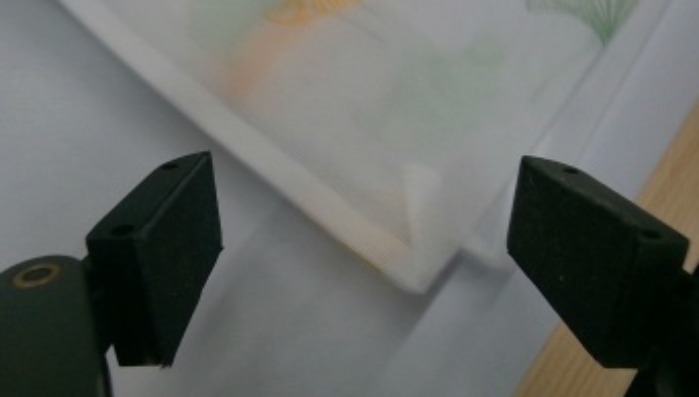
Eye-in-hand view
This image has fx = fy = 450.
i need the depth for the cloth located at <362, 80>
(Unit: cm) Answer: The camera is 14.4 centimeters from the cloth located at <362, 80>.
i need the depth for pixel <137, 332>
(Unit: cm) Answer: The camera is 7.3 centimeters from pixel <137, 332>.
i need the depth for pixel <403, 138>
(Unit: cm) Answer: The camera is 13.8 centimeters from pixel <403, 138>.
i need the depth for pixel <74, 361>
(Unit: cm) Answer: The camera is 5.4 centimeters from pixel <74, 361>.
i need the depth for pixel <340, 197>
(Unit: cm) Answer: The camera is 12.8 centimeters from pixel <340, 197>.
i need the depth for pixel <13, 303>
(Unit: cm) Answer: The camera is 6.3 centimeters from pixel <13, 303>.
